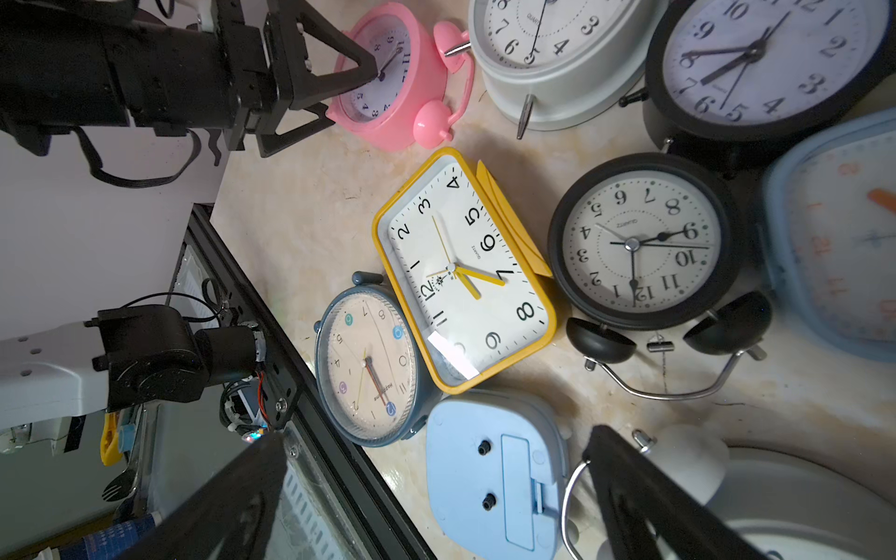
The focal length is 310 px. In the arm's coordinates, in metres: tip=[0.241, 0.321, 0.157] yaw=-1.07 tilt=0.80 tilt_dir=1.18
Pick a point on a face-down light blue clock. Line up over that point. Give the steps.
Face-down light blue clock: pixel (495, 475)
Where the gripper would land: (555, 373)
Gap right in the image ≈ -0.029 m
Gap up in the image ≈ -0.056 m
Image right, in the arm's axes = (cos(yaw), sin(yaw)) = (cos(-1.07), sin(-1.07)) = (0.480, -0.877)
Image up, in the arm's axes = (-sin(yaw), cos(yaw)) = (0.877, 0.480)
Move = gap right · image right + gap up · image up = -0.029 · (0.480, -0.877) + (-0.056) · (0.877, 0.480) = (-0.063, -0.001) m
Target = tip + move = (0.241, 0.321) + (-0.063, -0.001) = (0.178, 0.320) m
Length of the move = √((-0.063)² + (-0.001)²) = 0.063 m
Lined up before moving (within 0.02 m)? 0.063 ≥ 0.02, so no
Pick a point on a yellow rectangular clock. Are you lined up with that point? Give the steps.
Yellow rectangular clock: pixel (465, 270)
Where the gripper would land: (555, 373)
Gap right in the image ≈ -0.050 m
Gap up in the image ≈ 0.065 m
Image right, in the arm's axes = (cos(yaw), sin(yaw)) = (cos(-1.07), sin(-1.07)) = (0.480, -0.877)
Image up, in the arm's axes = (-sin(yaw), cos(yaw)) = (0.877, 0.480)
Move = gap right · image right + gap up · image up = -0.050 · (0.480, -0.877) + 0.065 · (0.877, 0.480) = (0.033, 0.075) m
Target = tip + move = (0.241, 0.321) + (0.033, 0.075) = (0.274, 0.396) m
Length of the move = √(0.033² + 0.075²) = 0.082 m
Lined up (within 0.02 m)? 0.082 ≥ 0.02, so no
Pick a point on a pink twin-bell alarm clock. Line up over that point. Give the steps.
Pink twin-bell alarm clock: pixel (388, 77)
Where the gripper would land: (555, 373)
Gap right in the image ≈ -0.117 m
Gap up in the image ≈ 0.225 m
Image right, in the arm's axes = (cos(yaw), sin(yaw)) = (cos(-1.07), sin(-1.07)) = (0.480, -0.877)
Image up, in the arm's axes = (-sin(yaw), cos(yaw)) = (0.877, 0.480)
Move = gap right · image right + gap up · image up = -0.117 · (0.480, -0.877) + 0.225 · (0.877, 0.480) = (0.141, 0.211) m
Target = tip + move = (0.241, 0.321) + (0.141, 0.211) = (0.382, 0.532) m
Length of the move = √(0.141² + 0.211²) = 0.254 m
Lined up before moving (within 0.02 m)? 0.254 ≥ 0.02, so no
